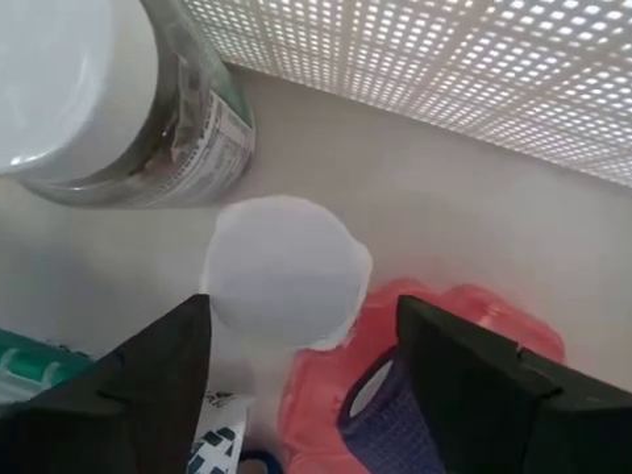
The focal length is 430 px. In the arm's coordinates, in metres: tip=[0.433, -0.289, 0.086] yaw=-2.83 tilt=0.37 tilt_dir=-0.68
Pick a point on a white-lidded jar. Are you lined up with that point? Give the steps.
White-lidded jar: pixel (38, 91)
Where the gripper would land: (332, 271)
Error right in the image ≈ -0.051 m
Error up in the image ≈ 0.048 m
Image right, in the arm's axes = (cos(yaw), sin(yaw)) = (cos(-2.83), sin(-2.83)) = (-0.952, -0.307)
Image up, in the arm's axes = (-sin(yaw), cos(yaw)) = (0.307, -0.952)
Move = error right × image right + error up × image up = -0.051 × (-0.952, -0.307) + 0.048 × (0.307, -0.952) = (0.063, -0.030) m
New position = tip + move = (0.433, -0.289) + (0.063, -0.030) = (0.496, -0.319) m
Distance to move = √(0.063² + (-0.030)²) = 0.070 m
Lined up (within 0.02 m)? 0.070 ≥ 0.02, so no
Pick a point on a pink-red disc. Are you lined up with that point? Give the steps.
Pink-red disc: pixel (515, 327)
Where the gripper would land: (332, 271)
Error right in the image ≈ 0.069 m
Error up in the image ≈ -0.018 m
Image right, in the arm's axes = (cos(yaw), sin(yaw)) = (cos(-2.83), sin(-2.83)) = (-0.952, -0.307)
Image up, in the arm's axes = (-sin(yaw), cos(yaw)) = (0.307, -0.952)
Move = error right × image right + error up × image up = 0.069 × (-0.952, -0.307) + (-0.018) × (0.307, -0.952) = (-0.071, -0.004) m
New position = tip + move = (0.433, -0.289) + (-0.071, -0.004) = (0.362, -0.293) m
Distance to move = √((-0.071)² + (-0.004)²) = 0.071 m
Lined up (within 0.02 m)? 0.071 ≥ 0.02, so no
